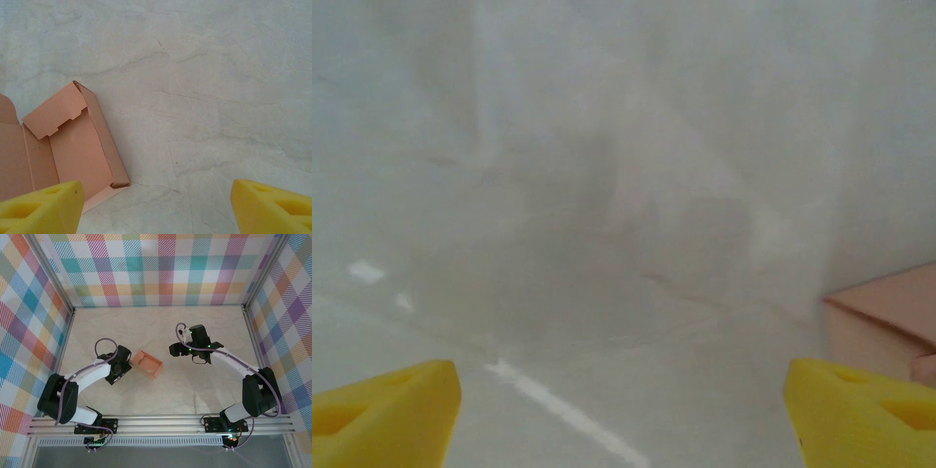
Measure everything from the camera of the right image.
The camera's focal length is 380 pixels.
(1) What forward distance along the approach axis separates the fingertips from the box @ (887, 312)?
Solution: 3.4 centimeters
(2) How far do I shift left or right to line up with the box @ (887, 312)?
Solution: Right: 8.9 centimeters
